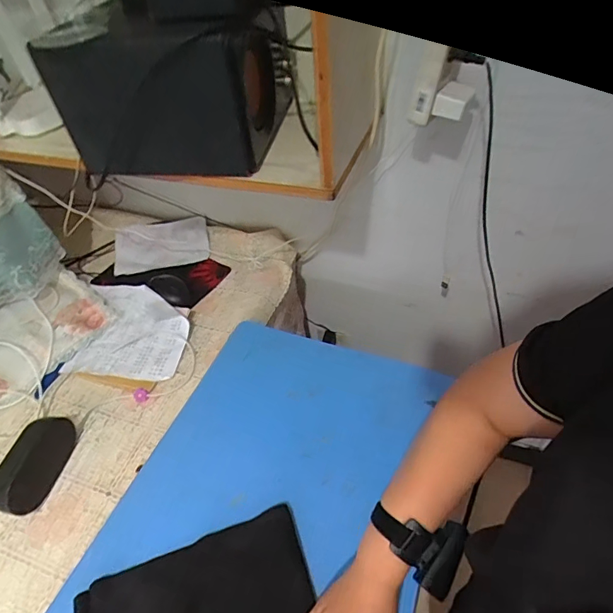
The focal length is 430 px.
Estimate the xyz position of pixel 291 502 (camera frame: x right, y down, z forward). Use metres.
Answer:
(-0.020, 0.264, 0.581)

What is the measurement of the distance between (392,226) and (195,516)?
2.203 feet

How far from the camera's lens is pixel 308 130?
522 mm

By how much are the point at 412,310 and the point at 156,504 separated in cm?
69.2

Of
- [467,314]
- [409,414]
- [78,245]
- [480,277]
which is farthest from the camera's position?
[78,245]

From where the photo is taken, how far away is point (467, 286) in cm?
89.3

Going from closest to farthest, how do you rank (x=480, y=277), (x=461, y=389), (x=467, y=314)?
(x=461, y=389)
(x=480, y=277)
(x=467, y=314)

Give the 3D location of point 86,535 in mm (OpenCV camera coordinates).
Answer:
(-298, 310, 585)

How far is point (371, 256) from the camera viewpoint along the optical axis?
101.6 cm

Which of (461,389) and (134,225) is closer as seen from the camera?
(461,389)

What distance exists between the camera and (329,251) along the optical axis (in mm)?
1007

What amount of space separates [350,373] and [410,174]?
377 millimetres

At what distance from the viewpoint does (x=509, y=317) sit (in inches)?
36.91

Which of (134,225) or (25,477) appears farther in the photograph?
(134,225)

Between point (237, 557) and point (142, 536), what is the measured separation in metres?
0.145

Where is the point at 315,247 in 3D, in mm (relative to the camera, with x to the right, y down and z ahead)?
(21, -137, 1003)

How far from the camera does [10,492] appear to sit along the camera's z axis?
1.894 feet

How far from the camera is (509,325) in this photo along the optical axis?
95.2cm

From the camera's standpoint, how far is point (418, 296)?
99.8cm

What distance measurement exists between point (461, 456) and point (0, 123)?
86.0cm

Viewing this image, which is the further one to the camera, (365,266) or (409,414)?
(365,266)

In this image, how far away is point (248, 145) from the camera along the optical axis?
55.9 cm

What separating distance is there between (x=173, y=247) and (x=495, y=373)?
0.820 m
